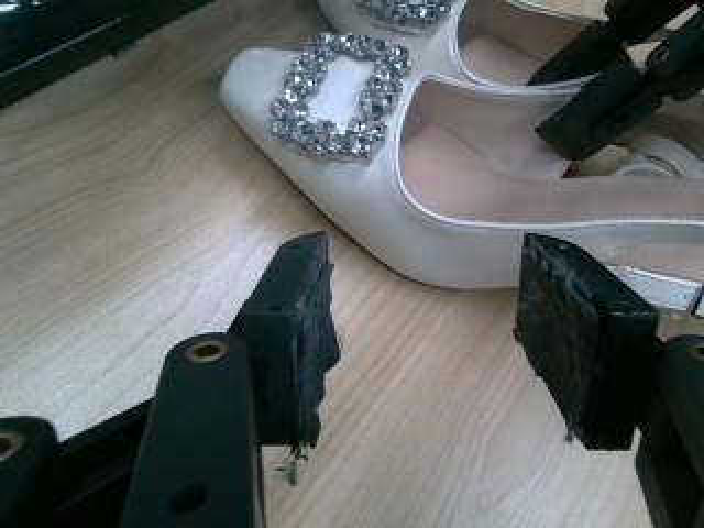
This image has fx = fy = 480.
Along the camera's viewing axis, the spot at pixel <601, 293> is 7.5 cm out.
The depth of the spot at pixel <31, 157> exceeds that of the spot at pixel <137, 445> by 10.6 cm.
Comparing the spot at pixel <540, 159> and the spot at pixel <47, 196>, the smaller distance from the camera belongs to the spot at pixel <47, 196>.
